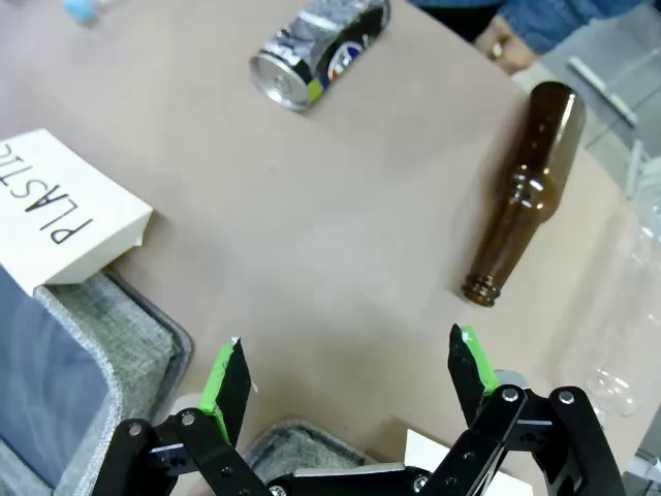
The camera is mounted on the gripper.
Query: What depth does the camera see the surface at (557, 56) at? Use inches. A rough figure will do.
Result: 52 in or so.
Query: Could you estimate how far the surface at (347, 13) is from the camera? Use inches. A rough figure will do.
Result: Somewhere near 9 in.
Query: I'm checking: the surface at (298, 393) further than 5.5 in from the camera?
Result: Yes
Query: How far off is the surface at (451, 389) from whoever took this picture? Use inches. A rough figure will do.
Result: 10 in, roughly.
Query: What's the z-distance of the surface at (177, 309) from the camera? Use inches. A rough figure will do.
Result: 9 in or so.
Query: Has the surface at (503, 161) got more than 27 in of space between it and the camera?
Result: No
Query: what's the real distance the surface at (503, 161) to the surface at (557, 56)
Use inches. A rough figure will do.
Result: About 62 in apart.
